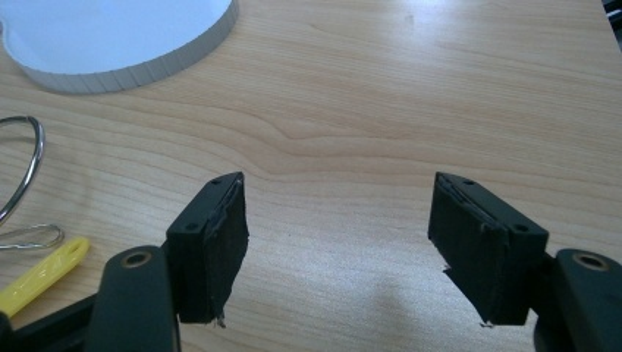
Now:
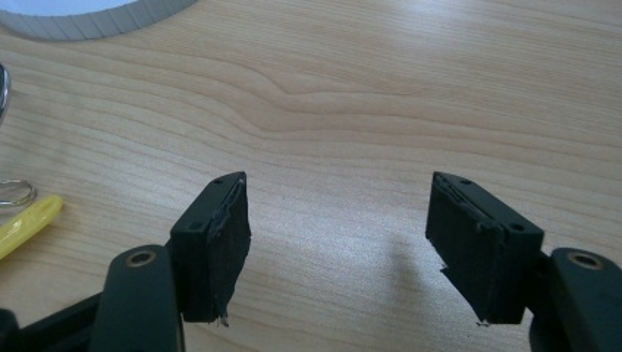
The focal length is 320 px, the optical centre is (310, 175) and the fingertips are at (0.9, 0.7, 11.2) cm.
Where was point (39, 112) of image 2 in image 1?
[66, 160]
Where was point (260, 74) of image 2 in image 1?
[265, 121]
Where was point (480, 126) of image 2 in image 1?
[464, 165]
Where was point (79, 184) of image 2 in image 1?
[103, 226]
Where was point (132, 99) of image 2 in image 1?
[150, 146]
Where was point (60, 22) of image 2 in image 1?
[86, 79]
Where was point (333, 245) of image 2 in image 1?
[336, 278]
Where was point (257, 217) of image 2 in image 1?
[266, 254]
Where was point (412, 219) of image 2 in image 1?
[407, 251]
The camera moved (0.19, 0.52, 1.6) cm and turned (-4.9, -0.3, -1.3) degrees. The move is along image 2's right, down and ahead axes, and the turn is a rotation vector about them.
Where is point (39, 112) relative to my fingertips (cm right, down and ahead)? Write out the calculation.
Match in image 1: (66, 160)
Lens distortion: small
Corrected for the turn = (66, 160) rotated by (4.9, 0.3, 1.3) degrees = (67, 127)
Shift in x = 67 - 39 = 28 px
Pixels from centre = 67 - 310 = -243 px
Depth = (focal length * move right - pixels from centre * move ahead) / shift = (320 * 0.19 - (-243) * 1.6) / 28 = (60.8 - (-388.8)) / 28 = 449.6 / 28 = 16.1 cm
Right of the camera: about -13.8 cm
Down from the camera: about -3.2 cm
From the fingertips = (right, down, depth) - fingertips = (-13.8, -3.2, 16.1) - (0.9, 0.7, 11.2) = (-14.7, -3.9, 4.9) cm
Between the fingers? no
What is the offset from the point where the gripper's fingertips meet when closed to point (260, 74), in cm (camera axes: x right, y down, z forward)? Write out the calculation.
Match in image 1: (265, 121)
Lens distortion: small
Corrected for the turn = (265, 121) rotated by (4.9, 0.3, 1.3) degrees = (267, 91)
Shift in y = 91 - 74 = 17 px
Pixels from centre = 91 - 175 = -84 px
Depth = (focal length * move down - pixels from centre * move ahead) / shift = (320 * 0.52 - (-84) * 1.6) / 17 = (166.4 - (-134.4)) / 17 = 300.8 / 17 = 17.7 cm
Right of the camera = (x - centre x) * depth / focal length = (260 - 310) * 17.7 / 320 = -2.8 cm
Down from the camera = (y - centre y) * depth / focal length = (74 - 175) * 17.7 / 320 = -5.6 cm
From the fingertips = (right, down, depth) - fingertips = (-2.8, -5.6, 17.7) - (0.9, 0.7, 11.2) = (-3.7, -6.3, 6.5) cm
Between the fingers? no
